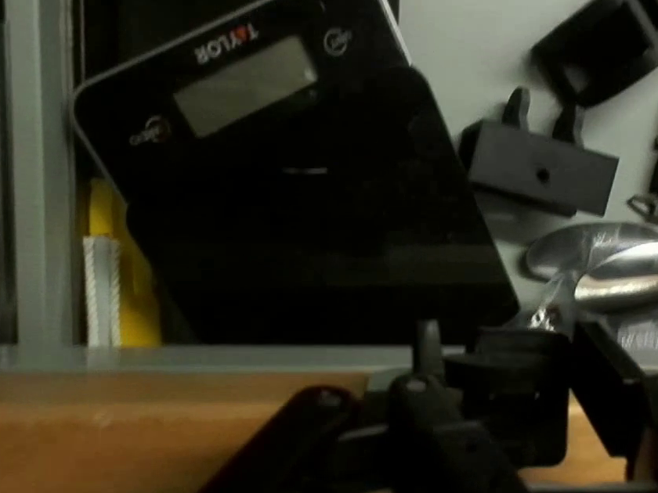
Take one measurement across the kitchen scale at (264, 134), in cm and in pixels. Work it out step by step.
Physical size ≈ 15.0 cm
Opposite edges: (154, 268), (447, 130)
Size in the image = sqrt((447 - 154)^2 + (268 - 130)^2) = 324 px
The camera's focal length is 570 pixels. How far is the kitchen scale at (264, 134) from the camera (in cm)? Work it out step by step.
Distance from the camera = focal length * physical size / size in the image = 570 * 15.0 / 324 = 26.4 cm
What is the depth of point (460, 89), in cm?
31.2
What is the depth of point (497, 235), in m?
0.319
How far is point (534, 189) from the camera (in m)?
0.291
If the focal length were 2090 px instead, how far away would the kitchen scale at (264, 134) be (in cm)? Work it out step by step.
Distance from the camera = focal length * physical size / size in the image = 2090 * 15.0 / 324 = 96.8 cm
